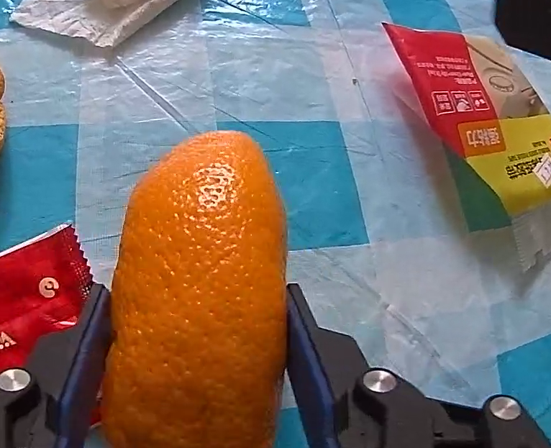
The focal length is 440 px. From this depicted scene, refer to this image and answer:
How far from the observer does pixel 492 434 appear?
6.9 cm

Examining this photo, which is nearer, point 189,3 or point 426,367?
point 426,367

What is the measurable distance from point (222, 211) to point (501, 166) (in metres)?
0.140

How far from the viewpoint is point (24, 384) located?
0.228 ft

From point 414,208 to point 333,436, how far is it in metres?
0.129

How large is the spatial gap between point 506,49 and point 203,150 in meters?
0.236

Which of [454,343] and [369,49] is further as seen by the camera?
[369,49]

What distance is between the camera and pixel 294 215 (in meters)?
0.170

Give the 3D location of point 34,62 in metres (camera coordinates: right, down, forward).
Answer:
(-0.103, -0.070, 0.162)

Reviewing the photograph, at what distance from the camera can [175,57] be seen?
0.182 m

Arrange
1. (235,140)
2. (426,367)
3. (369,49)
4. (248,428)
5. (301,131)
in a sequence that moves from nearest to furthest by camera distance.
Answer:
(248,428)
(235,140)
(426,367)
(301,131)
(369,49)

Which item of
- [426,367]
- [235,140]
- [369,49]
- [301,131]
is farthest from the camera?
[369,49]

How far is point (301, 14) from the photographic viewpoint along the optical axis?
0.211 meters

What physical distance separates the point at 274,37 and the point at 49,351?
172 mm

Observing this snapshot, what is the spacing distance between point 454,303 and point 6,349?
6.72 inches

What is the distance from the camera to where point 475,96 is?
0.639 feet

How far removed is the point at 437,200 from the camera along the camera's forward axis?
0.191m

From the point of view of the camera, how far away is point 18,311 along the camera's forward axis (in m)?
0.127

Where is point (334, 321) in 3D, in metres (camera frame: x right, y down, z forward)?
(0.022, 0.036, 0.159)

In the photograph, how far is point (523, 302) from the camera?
18.5 centimetres

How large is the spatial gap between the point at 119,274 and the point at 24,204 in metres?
0.062

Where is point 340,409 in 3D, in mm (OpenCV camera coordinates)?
(14, 36, 81)
